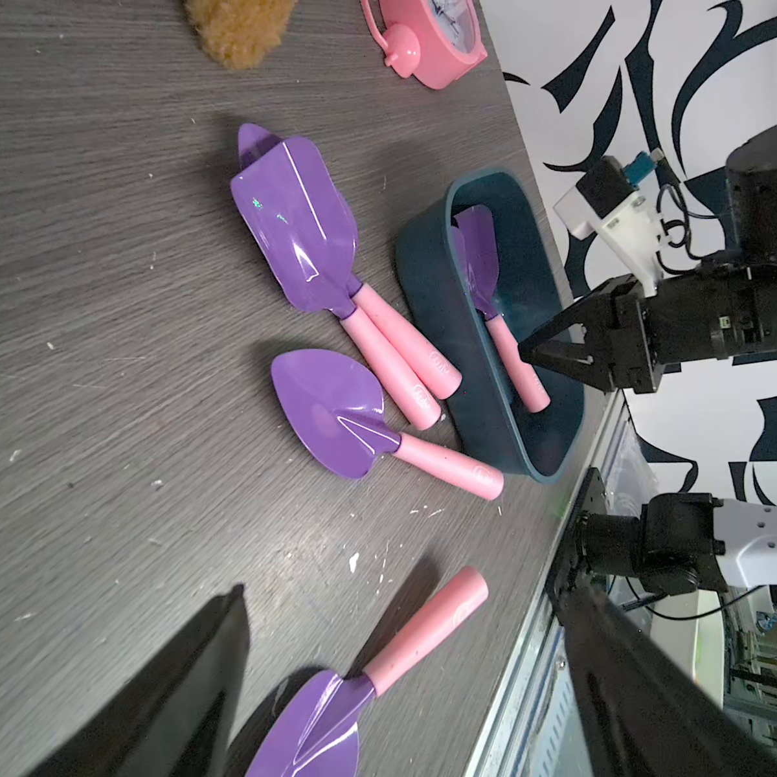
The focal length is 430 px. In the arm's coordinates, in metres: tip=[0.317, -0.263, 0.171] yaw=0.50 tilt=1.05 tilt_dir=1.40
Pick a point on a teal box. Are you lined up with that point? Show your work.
Teal box: pixel (444, 317)
Spot straight below the gripper: (399, 619)
Error right in the image: about 0.177 m
Error up in the image: about 0.154 m
Image right, in the arm's axes = (cos(yaw), sin(yaw)) = (cos(0.50), sin(0.50)) = (0.878, 0.479)
Image up, in the arm's axes = (-sin(yaw), cos(yaw)) = (-0.479, 0.878)
Move = error right * image right + error up * image up = 0.177 * (0.878, 0.479) + 0.154 * (-0.479, 0.878) = (0.082, 0.220) m
Target = tip + move = (0.317, -0.263) + (0.082, 0.220) = (0.399, -0.043) m
Distance to move = sqrt(0.082^2 + 0.220^2) = 0.235 m
Lined up (within 0.02 m)? 0.235 >= 0.02, so no
